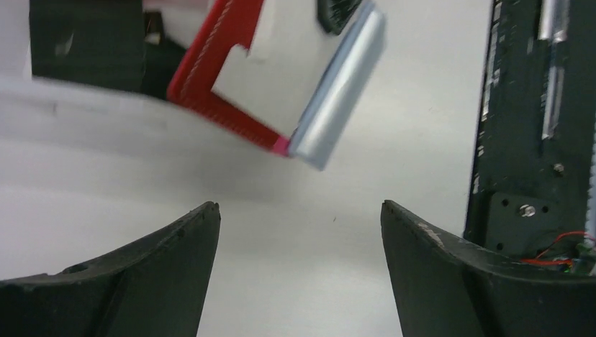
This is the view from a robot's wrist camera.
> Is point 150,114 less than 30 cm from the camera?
Yes.
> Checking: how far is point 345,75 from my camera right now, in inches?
6.0 in.
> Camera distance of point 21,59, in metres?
0.245 m.
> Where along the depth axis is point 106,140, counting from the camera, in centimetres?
26.1 cm.
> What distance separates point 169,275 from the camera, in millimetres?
93 mm.
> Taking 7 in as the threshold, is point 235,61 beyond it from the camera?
No.
